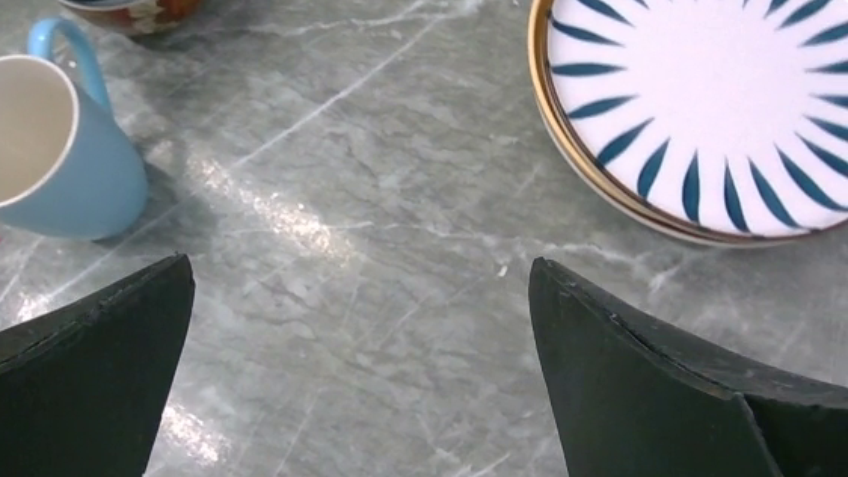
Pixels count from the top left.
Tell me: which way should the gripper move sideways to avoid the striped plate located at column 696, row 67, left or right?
Left
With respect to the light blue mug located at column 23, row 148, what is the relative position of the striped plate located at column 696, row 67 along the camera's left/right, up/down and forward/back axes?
Right 383 mm / up 45 mm / back 5 mm
